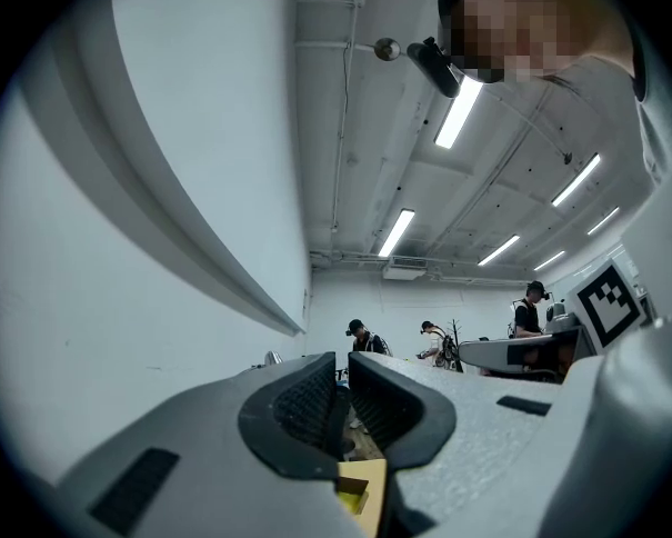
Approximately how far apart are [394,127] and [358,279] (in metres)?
3.330

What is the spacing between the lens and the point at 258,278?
3.142 feet

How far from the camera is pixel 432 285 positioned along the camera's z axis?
437.7 centimetres

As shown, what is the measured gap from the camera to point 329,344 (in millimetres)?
3531

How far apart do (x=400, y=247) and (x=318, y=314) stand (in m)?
2.539

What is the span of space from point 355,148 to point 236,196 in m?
1.826

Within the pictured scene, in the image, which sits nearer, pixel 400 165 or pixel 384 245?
pixel 400 165

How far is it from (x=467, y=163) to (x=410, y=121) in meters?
1.313

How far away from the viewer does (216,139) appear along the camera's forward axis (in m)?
0.432

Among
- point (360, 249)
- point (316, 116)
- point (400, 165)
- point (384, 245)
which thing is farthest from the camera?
point (360, 249)

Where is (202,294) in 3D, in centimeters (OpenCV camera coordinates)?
(-61.5, 11.3, 66.1)

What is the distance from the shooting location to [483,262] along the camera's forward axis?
3.268m

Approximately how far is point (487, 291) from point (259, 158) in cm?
672.8

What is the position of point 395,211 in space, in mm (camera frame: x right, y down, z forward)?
(1112, -1073, 2942)

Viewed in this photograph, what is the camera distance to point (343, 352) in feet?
11.374

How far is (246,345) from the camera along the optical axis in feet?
3.617

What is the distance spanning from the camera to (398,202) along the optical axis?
9.018 feet

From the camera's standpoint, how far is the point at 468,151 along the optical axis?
69.08 inches

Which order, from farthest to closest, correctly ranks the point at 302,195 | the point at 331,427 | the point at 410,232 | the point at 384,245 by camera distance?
the point at 410,232 > the point at 384,245 > the point at 302,195 > the point at 331,427

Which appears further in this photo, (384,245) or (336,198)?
(384,245)

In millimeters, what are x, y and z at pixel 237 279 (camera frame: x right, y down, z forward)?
(-582, 61, 914)

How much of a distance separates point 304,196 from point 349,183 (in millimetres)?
676

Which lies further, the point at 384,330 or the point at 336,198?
the point at 384,330
